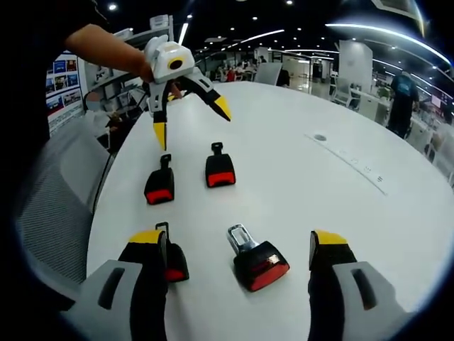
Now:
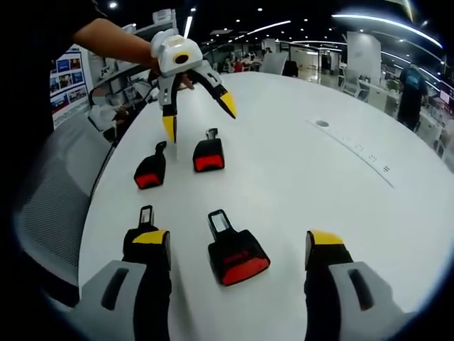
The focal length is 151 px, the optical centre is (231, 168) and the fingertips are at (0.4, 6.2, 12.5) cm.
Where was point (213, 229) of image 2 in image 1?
[235, 243]
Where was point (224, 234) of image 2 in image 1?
[245, 246]
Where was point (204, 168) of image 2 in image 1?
[216, 184]
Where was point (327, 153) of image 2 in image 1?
[326, 167]
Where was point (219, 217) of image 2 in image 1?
[238, 231]
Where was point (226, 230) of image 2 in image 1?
[247, 243]
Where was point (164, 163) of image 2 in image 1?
[173, 177]
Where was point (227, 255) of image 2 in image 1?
[252, 265]
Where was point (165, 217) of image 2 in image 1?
[181, 232]
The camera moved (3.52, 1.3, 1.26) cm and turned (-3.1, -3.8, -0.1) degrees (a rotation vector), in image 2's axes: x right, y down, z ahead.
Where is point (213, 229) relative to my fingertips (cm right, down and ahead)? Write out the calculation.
Same point in image 1: (235, 243)
Lens distortion: small
With the camera's turn undone = (235, 243) rotated by (3.1, 3.8, 0.1) degrees = (245, 233)
Shift in x = 245 - 213 = 32 px
Pixels from centre = 245 - 231 = 14 px
Depth = (focal length * move right - pixels from centre * move ahead) / shift = (151 * 3.52 - 14 * 1.26) / 32 = (531.52 - 17.64) / 32 = 513.88 / 32 = 16.1 cm
Right of the camera: about -2.0 cm
Down from the camera: about 7.0 cm
From the fingertips = (right, down, depth) - fingertips = (-2.0, 7.0, 16.1) - (0.4, 6.2, 12.5) = (-2.4, 0.8, 3.6) cm
If I closed now, would that point be between the fingertips? no
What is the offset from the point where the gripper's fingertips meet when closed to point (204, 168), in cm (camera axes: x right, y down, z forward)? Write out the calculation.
Same point in image 1: (216, 184)
Lens distortion: small
With the camera's turn undone = (216, 184) rotated by (3.1, 3.8, 0.1) degrees = (226, 176)
Shift in x = 226 - 204 = 22 px
Pixels from centre = 226 - 231 = -5 px
Depth = (focal length * move right - pixels from centre * move ahead) / shift = (151 * 3.52 - (-5) * 1.26) / 22 = (531.52 - (-6.3)) / 22 = 537.82 / 22 = 24.4 cm
Right of the camera = (x - centre x) * depth / focal length = (204 - 231) * 24.4 / 151 = -4.4 cm
Down from the camera = (y - centre y) * depth / focal length = (168 - 168) * 24.4 / 151 = 0.0 cm
From the fingertips = (right, down, depth) - fingertips = (-4.4, 0.0, 24.4) - (0.4, 6.2, 12.5) = (-4.8, -6.2, 11.9) cm
If I closed now, would that point be between the fingertips? no
